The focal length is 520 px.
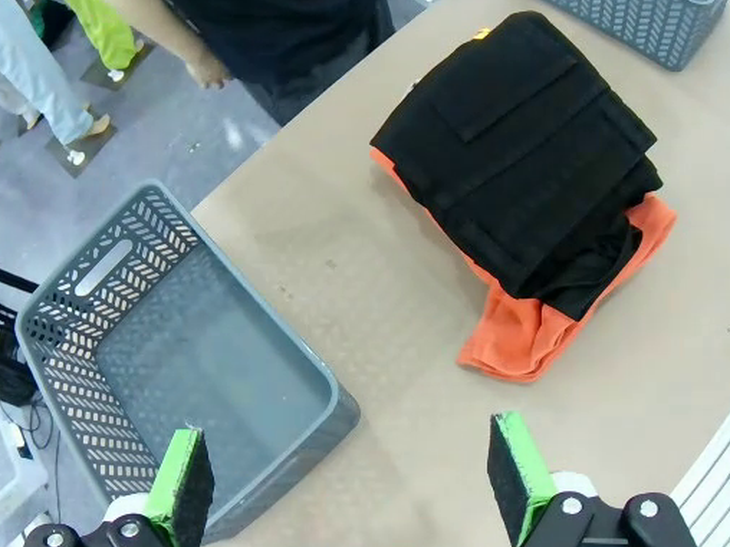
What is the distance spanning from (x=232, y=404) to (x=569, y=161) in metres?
0.39

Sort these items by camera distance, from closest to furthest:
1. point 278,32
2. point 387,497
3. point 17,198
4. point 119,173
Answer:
point 387,497
point 278,32
point 119,173
point 17,198

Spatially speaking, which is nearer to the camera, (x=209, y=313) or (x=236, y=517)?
(x=236, y=517)

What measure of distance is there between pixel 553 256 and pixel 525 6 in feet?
1.40

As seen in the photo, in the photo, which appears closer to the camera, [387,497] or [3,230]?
[387,497]

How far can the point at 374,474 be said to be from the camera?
45.7 centimetres

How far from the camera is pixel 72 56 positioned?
2.37m

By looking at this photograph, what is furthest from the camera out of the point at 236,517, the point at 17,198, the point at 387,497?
the point at 17,198

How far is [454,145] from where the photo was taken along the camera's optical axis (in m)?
0.41

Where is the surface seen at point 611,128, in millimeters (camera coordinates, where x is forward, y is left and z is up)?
(386, -205, 119)

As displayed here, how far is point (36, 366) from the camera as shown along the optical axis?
433 mm

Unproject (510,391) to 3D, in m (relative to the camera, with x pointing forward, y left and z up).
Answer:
(0.459, -0.135, -0.108)

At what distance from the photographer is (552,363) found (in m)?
0.46

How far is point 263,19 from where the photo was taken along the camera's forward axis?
67.2 cm

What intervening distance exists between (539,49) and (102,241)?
0.46m

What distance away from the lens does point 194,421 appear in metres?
0.51

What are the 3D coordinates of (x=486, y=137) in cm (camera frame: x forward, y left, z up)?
(40.8, -10.0, 11.1)

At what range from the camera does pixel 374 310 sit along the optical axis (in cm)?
51.7

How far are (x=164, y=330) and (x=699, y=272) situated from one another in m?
0.58

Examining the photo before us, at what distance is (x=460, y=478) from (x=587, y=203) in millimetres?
262

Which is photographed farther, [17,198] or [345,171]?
[17,198]

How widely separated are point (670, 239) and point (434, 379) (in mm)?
284

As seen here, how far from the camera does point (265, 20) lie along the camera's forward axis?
2.216ft
